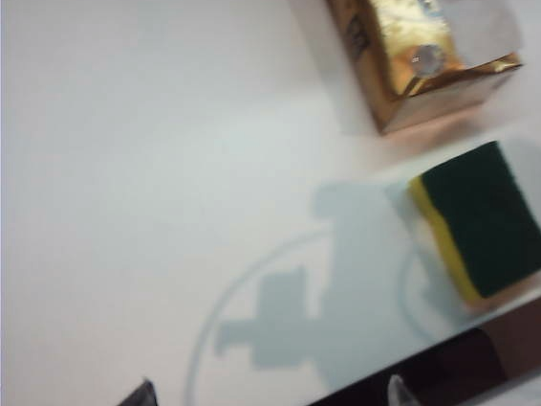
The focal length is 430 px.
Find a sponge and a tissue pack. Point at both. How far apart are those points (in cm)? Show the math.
Sponge: pixel (491, 241), depth ≈ 31.6 cm
Tissue pack: pixel (430, 55), depth ≈ 29.6 cm
Offset across the image ≈ 13.7 cm
Depth offset = 31.6 - 29.6 = 2.0 cm
Distance = sqrt(offset across the image^2 + depth offset^2) = sqrt(13.7^2 + 2.0^2) = 13.8 cm
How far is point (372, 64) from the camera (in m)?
0.32
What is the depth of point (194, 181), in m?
0.32
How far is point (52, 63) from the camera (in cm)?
32.3
